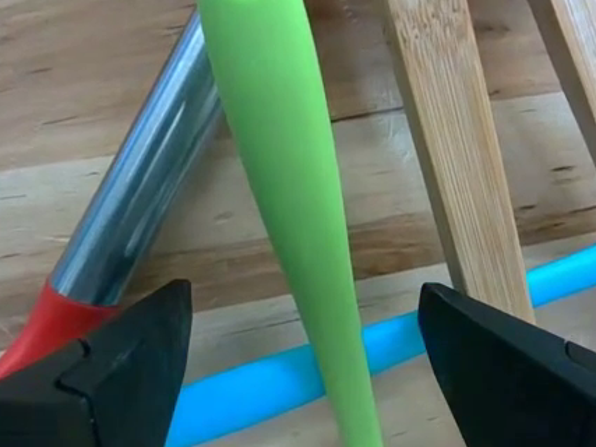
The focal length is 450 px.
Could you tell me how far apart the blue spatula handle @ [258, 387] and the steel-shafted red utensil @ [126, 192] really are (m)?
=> 0.058 m
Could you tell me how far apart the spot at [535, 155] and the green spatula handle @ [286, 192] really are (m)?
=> 0.092 m
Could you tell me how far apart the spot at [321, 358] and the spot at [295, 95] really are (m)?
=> 0.058 m
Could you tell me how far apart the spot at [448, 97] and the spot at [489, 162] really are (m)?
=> 0.017 m
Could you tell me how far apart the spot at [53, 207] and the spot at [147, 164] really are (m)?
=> 0.029 m
